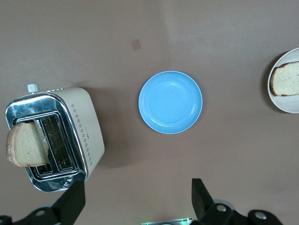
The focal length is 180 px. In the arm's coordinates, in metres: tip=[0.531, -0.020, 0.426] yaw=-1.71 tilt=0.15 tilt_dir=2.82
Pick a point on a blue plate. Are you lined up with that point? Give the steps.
Blue plate: pixel (170, 101)
Going straight down, the gripper lands at: (151, 102)
Gap right in the picture ≈ 0.061 m
Gap up in the picture ≈ 0.002 m
Picture right, in the arm's axes = (cos(yaw), sin(yaw)) = (cos(-1.71), sin(-1.71)) = (-0.139, -0.990)
Picture up, in the arm's axes = (-sin(yaw), cos(yaw)) = (0.990, -0.139)
Move = gap right × picture right + gap up × picture up = 0.061 × (-0.139, -0.990) + 0.002 × (0.990, -0.139) = (-0.006, -0.061) m
Goal = tip + move = (0.531, -0.020) + (-0.006, -0.061) = (0.525, -0.081) m
Length of the move = √((-0.006)² + (-0.061)²) = 0.061 m
Lined up (within 0.02 m)? 0.061 ≥ 0.02, so no
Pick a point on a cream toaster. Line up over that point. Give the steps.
Cream toaster: pixel (89, 126)
Going straight down, the gripper lands at: (151, 102)
Gap right in the picture ≈ -0.172 m
Gap up in the picture ≈ -0.048 m
Picture right, in the arm's axes = (cos(yaw), sin(yaw)) = (cos(-1.71), sin(-1.71)) = (-0.139, -0.990)
Picture up, in the arm's axes = (-sin(yaw), cos(yaw)) = (0.990, -0.139)
Move = gap right × picture right + gap up × picture up = -0.172 × (-0.139, -0.990) + (-0.048) × (0.990, -0.139) = (-0.024, 0.177) m
Goal = tip + move = (0.531, -0.020) + (-0.024, 0.177) = (0.507, 0.157) m
Length of the move = √((-0.024)² + 0.177²) = 0.179 m
Lined up to begin with (within 0.02 m)? 0.179 ≥ 0.02, so no
